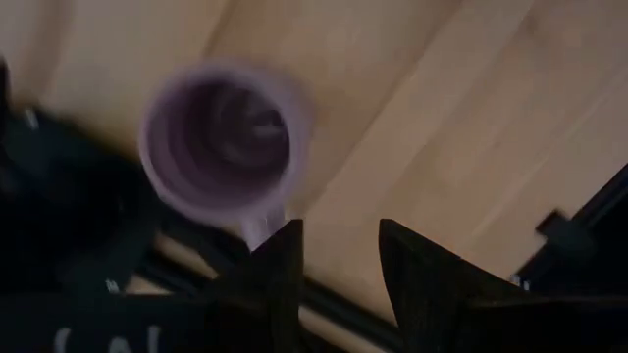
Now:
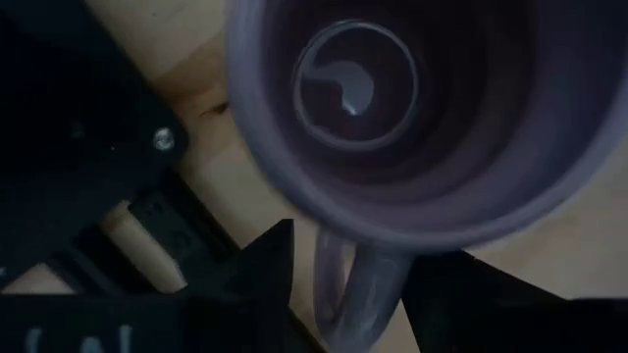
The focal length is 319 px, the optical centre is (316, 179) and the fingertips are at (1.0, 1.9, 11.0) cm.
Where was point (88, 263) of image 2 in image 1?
[155, 273]
